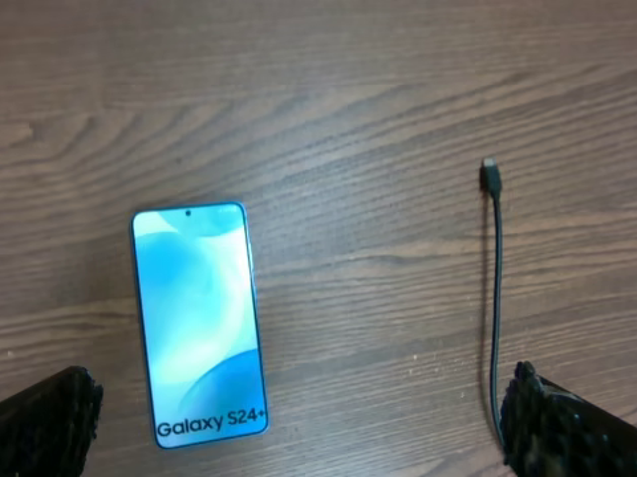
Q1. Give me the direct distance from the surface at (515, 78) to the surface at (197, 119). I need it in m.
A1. 0.251 m

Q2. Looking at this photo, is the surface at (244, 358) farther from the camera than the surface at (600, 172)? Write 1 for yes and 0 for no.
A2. 0

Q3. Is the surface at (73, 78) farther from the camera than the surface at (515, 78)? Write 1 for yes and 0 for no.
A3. 0

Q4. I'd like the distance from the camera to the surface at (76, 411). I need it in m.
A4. 0.087 m

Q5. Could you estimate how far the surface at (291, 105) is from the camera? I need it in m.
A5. 0.310 m

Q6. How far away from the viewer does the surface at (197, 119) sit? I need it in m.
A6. 0.296 m

